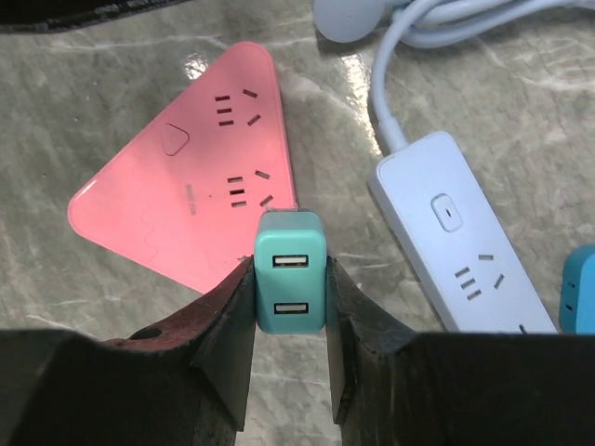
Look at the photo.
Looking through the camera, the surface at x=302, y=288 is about 4.2 inches away.
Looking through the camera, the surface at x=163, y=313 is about 9.3 inches away.
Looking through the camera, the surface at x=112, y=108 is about 9.1 inches away.
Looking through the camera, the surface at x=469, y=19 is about 7.0 inches away.
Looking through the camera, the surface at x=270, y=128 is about 7.4 inches away.
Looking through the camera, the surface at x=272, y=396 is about 3.3 inches away.
